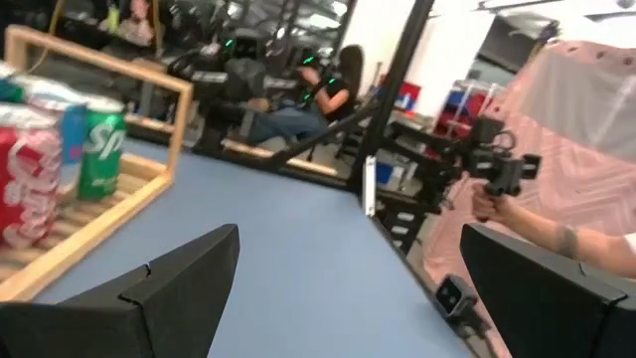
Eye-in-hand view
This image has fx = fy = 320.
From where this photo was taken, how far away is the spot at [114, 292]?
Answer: 61 millimeters
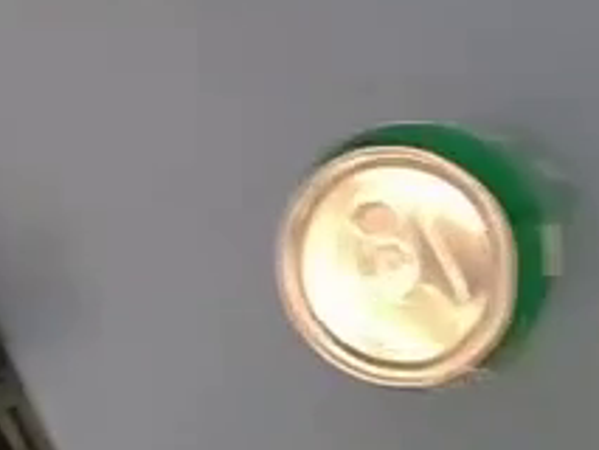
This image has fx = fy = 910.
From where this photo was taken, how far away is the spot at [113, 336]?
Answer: 365 millimeters
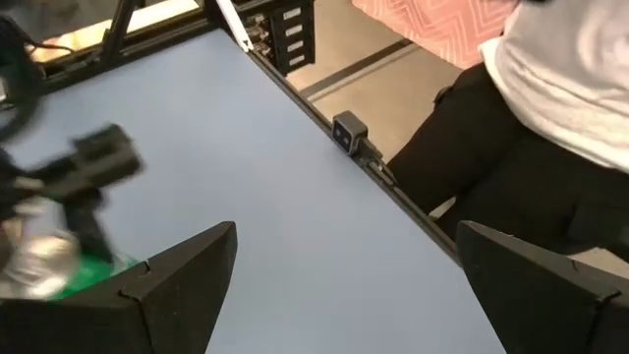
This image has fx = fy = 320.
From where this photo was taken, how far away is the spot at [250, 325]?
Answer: 340 millimeters
